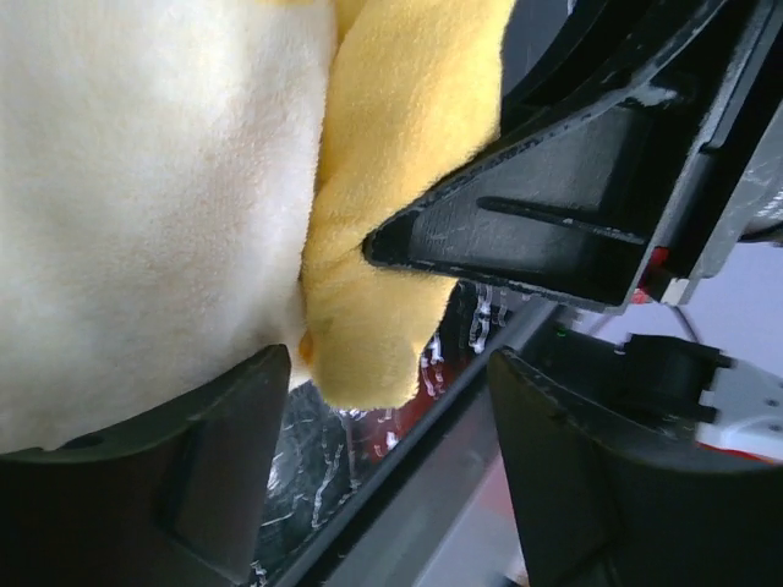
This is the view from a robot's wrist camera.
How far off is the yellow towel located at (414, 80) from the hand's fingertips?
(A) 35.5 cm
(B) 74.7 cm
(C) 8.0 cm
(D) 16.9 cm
C
